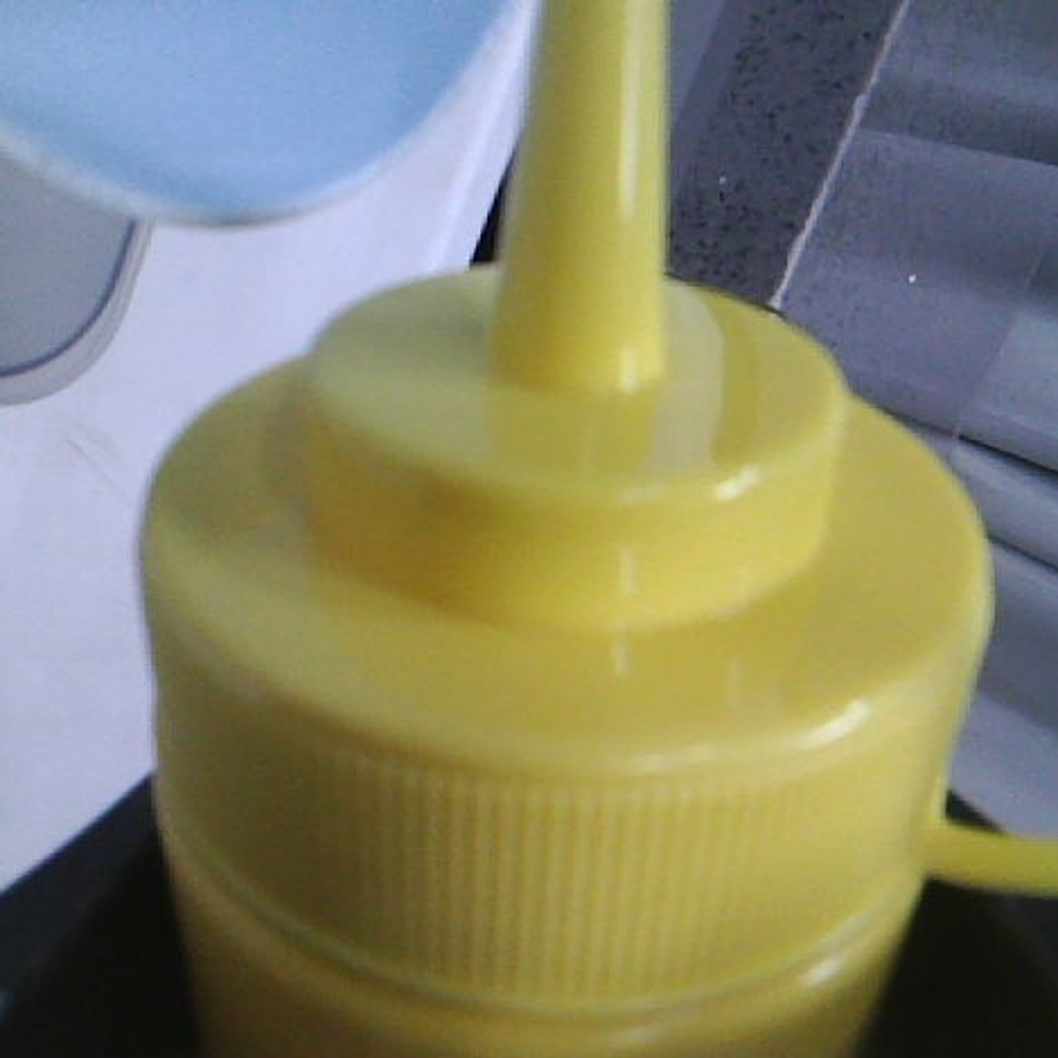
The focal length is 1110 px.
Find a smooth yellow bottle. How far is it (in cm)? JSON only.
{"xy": [569, 621], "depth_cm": 6.2}
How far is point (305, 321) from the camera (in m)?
0.292
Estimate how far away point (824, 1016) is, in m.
0.068
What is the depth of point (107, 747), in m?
0.293
